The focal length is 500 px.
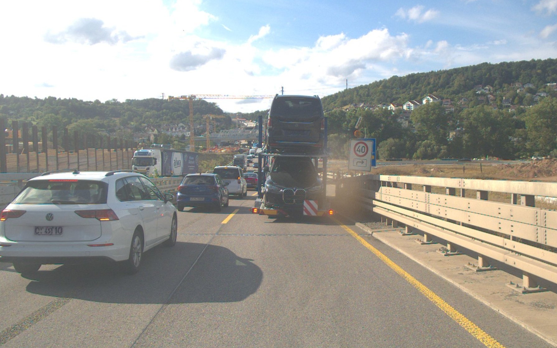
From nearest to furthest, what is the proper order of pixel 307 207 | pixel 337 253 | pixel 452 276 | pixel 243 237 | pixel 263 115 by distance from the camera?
pixel 452 276
pixel 337 253
pixel 243 237
pixel 307 207
pixel 263 115

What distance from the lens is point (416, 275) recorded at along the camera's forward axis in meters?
7.47

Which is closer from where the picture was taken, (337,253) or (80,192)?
(80,192)

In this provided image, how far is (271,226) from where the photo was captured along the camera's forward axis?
14.2 m

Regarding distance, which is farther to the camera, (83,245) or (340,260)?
(340,260)

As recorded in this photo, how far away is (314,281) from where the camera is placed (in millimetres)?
7016

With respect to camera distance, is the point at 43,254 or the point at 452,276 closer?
the point at 43,254

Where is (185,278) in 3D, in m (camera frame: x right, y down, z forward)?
(-1.35, 1.45, 7.33)

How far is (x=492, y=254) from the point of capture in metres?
6.90

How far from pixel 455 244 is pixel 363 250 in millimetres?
1742

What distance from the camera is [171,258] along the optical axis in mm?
8773

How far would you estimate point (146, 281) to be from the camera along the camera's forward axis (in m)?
6.97

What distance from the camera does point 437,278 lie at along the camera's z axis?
7.21 meters

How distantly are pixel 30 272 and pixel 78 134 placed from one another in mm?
57840

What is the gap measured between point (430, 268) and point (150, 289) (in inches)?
169

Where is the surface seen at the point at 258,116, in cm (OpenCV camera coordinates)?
(-72, -200, 1829)

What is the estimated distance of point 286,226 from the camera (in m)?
14.2

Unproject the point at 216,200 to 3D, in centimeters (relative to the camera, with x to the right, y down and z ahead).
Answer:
(-235, 96, 1898)

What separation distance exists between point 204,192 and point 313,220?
205 inches

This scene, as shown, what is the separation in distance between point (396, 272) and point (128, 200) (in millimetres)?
4107

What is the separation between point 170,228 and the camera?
376 inches

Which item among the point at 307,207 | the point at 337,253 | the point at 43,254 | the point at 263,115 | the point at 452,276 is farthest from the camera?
the point at 263,115

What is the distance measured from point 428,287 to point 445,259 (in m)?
1.86
